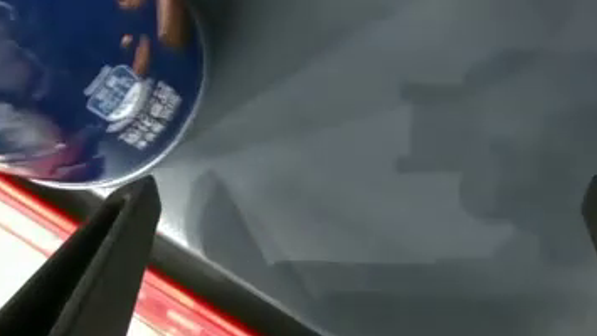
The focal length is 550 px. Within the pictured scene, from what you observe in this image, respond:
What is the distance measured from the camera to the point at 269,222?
0.151 m

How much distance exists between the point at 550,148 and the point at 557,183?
10mm

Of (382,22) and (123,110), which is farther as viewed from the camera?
(382,22)

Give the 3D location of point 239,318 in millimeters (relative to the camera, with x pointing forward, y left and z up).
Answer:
(149, 16, -41)

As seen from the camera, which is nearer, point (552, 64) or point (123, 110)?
point (123, 110)

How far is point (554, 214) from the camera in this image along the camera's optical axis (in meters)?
0.149

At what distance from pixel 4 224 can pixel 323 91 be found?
3.83 inches

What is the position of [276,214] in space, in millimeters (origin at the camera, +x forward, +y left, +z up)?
(151, 6, -13)

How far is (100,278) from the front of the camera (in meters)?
0.095

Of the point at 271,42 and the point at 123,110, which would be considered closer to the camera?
the point at 123,110

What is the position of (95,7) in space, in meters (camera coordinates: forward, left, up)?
(0.091, 0.032, 0.025)

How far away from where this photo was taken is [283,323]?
0.147 metres

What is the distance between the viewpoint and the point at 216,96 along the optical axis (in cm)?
15.8

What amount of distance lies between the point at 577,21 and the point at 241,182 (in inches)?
4.22

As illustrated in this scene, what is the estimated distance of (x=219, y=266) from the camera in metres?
0.149

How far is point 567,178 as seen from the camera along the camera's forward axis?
15.1cm

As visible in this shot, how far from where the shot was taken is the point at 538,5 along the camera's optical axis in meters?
0.161

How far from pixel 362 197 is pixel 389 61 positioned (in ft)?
0.130

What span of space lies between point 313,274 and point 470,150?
5.6 cm

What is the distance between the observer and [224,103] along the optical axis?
158mm

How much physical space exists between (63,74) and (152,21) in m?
0.025
